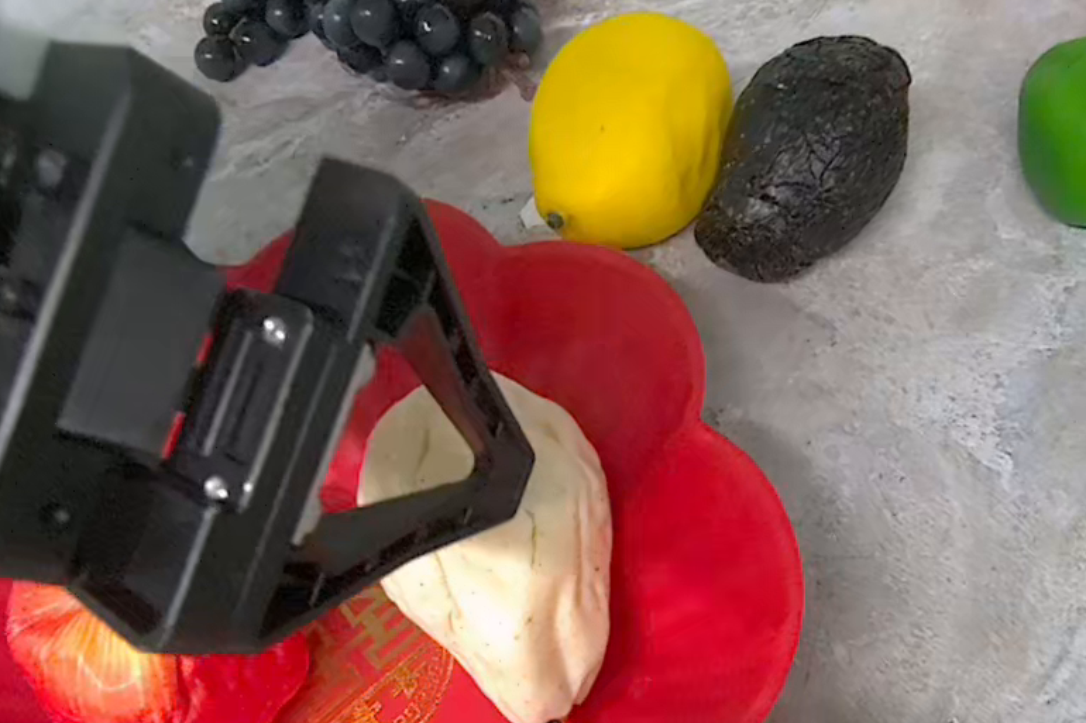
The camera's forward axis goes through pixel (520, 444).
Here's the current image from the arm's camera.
[request] In the camera's frame, with x right, y down, z forward, what is the (x, y, z) position of the avocado in millimeters?
[reply] 73, -85, 295
[request] Relative to the camera, what is the 3D location of the beige pear? Give three values in millimeters along the axes x right, y down, z forward.
[reply] -10, 27, 228
[request] quick one: x, y, z of the red apple from the camera in millimeters? axes x right, y down, z forward.
[reply] -101, 56, 226
